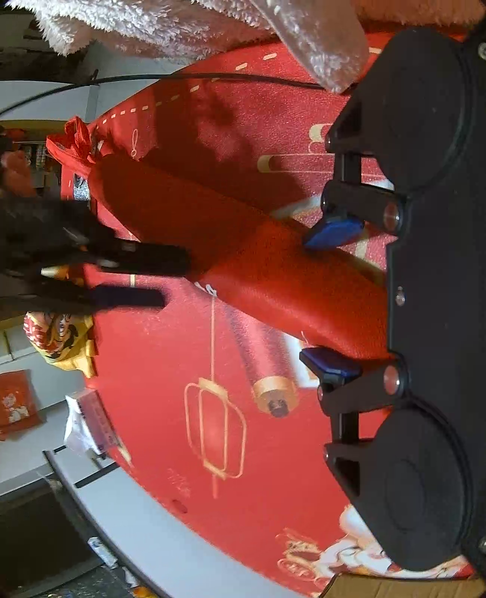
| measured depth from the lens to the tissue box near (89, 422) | 487 millimeters |
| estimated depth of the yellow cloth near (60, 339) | 394 millimeters |
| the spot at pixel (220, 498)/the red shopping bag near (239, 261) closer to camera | The red shopping bag near (239, 261) |
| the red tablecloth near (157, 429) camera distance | 377 millimeters |
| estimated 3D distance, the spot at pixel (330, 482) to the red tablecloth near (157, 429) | 273 millimeters |
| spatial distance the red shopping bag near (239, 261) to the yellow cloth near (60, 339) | 406 millimeters |
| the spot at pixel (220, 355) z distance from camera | 254 millimeters |
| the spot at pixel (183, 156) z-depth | 225 millimeters |
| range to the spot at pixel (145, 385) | 360 millimeters |
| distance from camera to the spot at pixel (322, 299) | 144 millimeters |
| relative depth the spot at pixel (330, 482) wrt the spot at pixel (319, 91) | 64 millimeters |
